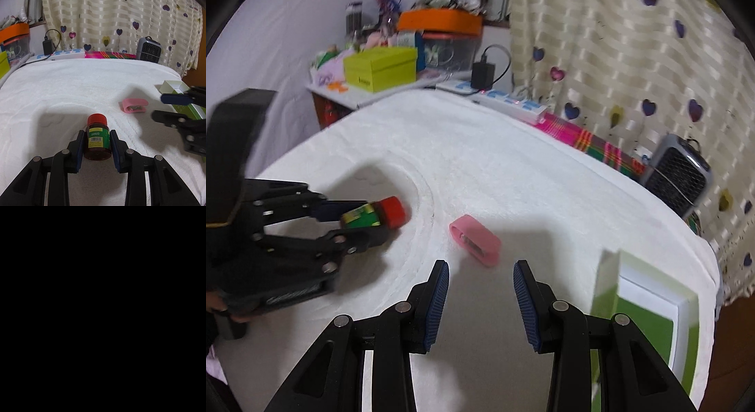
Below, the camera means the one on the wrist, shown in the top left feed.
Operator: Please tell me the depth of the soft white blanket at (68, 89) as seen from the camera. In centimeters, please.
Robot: 19.0 centimeters or so.
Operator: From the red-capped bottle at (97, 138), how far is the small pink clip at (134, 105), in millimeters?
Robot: ~95 millimeters
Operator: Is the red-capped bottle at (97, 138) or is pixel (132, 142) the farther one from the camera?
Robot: Pixel (132, 142) is further.
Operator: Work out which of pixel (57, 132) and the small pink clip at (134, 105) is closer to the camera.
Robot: pixel (57, 132)
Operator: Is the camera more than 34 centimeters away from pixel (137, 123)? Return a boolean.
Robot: false
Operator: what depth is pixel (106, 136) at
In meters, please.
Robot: It's roughly 0.098 meters from the lens.
